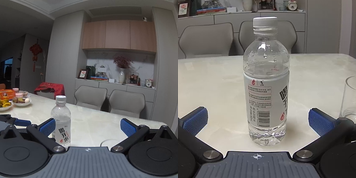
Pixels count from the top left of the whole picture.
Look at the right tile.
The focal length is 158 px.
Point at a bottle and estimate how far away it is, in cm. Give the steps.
Position in the image: (266, 81)
Opposite edges: (244, 81), (289, 81)
Apparent span = 289 − 244 = 45 px
True span ≈ 5.4 cm
Distance from the camera = focal length × true span / apparent span = 158 × 5.4 / 45 = 19.0 cm
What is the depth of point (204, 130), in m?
0.253
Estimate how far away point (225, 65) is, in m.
0.586
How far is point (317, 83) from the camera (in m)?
0.421
